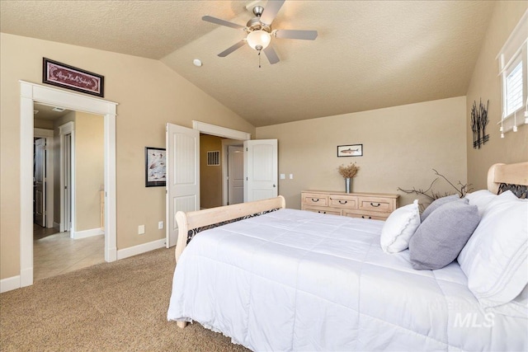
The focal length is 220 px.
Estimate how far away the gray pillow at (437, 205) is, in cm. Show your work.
Edge pixels: (420, 217), (458, 194)
True span ≈ 32.6 cm
Span in pixels = √((458 − 420)² + (217 − 194)²) = 44 px
Distance from the camera = focal length × true span ÷ span in pixels = 220 × 32.6 ÷ 44 = 163.0 cm
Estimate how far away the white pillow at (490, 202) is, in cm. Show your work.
Edge pixels: (465, 197), (518, 199)
True span ≈ 33.9 cm
Span in pixels = √((518 − 465)² + (199 − 197)²) = 53 px
Distance from the camera = focal length × true span ÷ span in pixels = 220 × 33.9 ÷ 53 = 140.7 cm
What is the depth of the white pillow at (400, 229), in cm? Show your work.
Edge pixels: (417, 199), (389, 253)
True span ≈ 35.7 cm
Span in pixels = √((417 − 389)² + (253 − 199)²) = 61 px
Distance from the camera = focal length × true span ÷ span in pixels = 220 × 35.7 ÷ 61 = 128.8 cm
